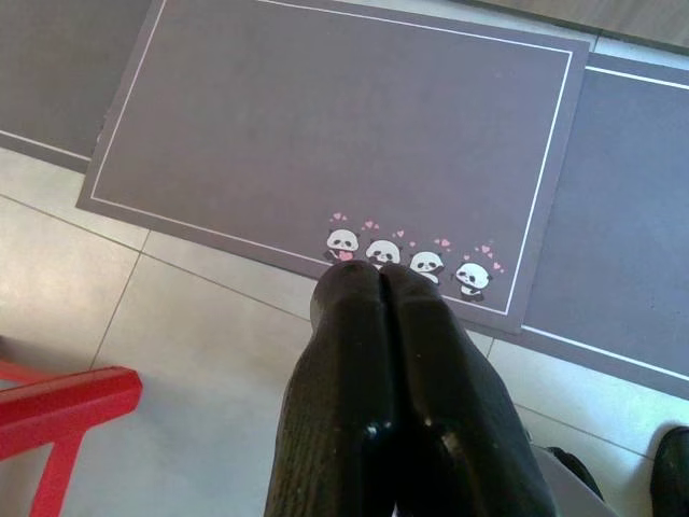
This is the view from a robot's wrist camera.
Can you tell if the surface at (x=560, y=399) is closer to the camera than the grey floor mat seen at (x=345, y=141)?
yes
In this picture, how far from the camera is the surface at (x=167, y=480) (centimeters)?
65.3 centimeters
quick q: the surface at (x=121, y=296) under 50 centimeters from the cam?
no
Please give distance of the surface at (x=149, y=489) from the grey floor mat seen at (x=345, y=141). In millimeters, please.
607 millimeters
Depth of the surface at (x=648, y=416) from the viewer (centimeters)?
57.6 centimeters
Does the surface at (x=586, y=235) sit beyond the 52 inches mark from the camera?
no
